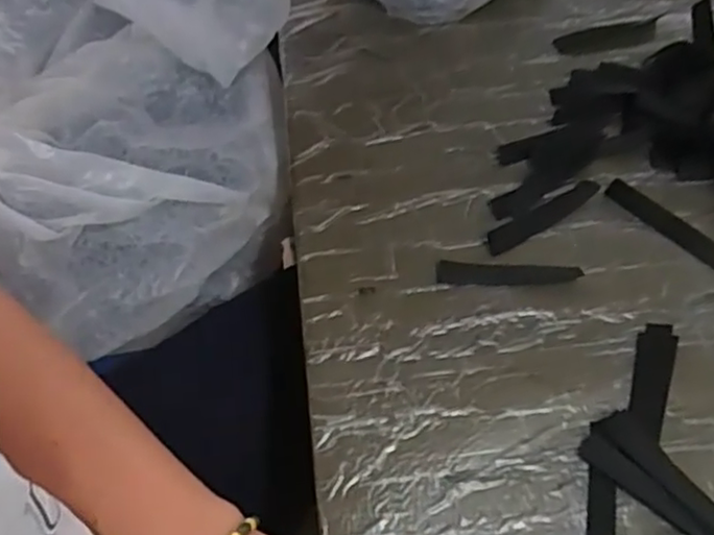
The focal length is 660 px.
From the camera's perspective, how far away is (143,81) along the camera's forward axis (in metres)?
0.520

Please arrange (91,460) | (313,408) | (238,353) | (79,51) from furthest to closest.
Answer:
(238,353), (79,51), (313,408), (91,460)

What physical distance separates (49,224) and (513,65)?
36.1cm

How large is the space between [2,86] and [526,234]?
0.398 meters

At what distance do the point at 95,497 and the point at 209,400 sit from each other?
375 mm

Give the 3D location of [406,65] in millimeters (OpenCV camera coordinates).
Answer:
(40, -163, 527)

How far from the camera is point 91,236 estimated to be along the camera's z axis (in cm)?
45.6

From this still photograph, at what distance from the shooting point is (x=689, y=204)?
459 mm

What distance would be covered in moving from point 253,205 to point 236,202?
0.017 m

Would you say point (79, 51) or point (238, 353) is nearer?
point (79, 51)

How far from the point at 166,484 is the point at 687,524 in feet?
0.914

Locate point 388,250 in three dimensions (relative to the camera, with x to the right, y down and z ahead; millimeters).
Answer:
(21, -11, 442)

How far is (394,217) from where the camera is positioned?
451mm

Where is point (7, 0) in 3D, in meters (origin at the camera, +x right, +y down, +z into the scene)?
(-0.278, -0.213, 0.518)

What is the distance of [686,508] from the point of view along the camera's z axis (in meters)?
0.369

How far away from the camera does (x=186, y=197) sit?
1.556 ft

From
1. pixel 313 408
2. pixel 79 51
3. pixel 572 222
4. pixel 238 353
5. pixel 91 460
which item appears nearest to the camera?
pixel 91 460

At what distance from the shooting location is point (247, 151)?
51.3 cm

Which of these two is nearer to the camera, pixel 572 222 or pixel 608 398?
pixel 608 398

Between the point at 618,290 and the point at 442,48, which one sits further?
the point at 442,48

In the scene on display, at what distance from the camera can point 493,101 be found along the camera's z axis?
0.503 m

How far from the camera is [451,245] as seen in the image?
44.3cm

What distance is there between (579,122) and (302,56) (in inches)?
8.72
